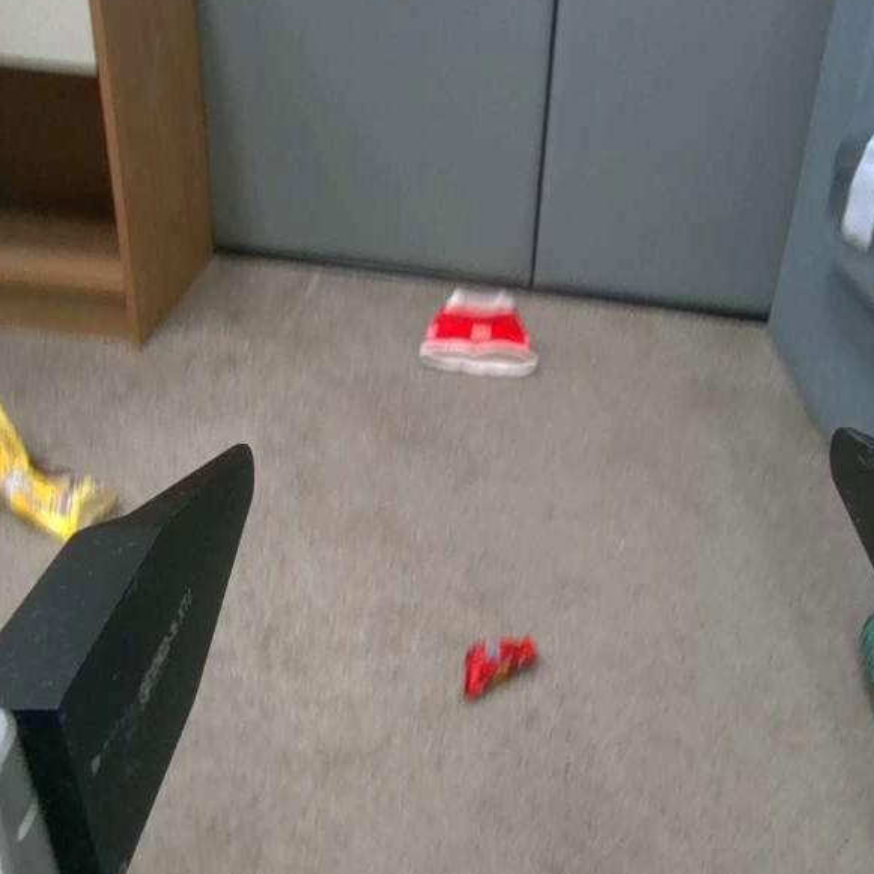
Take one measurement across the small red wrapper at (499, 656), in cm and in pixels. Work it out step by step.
Physical span ≈ 6.6 cm
Edge pixels: (463, 678), (529, 638)
Span in the image = √((529 - 463)² + (678 - 638)²) = 77 px
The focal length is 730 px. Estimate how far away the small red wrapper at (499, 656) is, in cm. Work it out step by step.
Depth = focal length × physical span / span in the image = 730 × 6.6 / 77 = 62.6 cm
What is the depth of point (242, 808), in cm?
49.1
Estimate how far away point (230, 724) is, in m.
0.539
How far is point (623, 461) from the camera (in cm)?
84.6
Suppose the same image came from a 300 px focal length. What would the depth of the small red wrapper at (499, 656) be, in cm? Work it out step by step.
Depth = focal length × physical span / span in the image = 300 × 6.6 / 77 = 25.7 cm
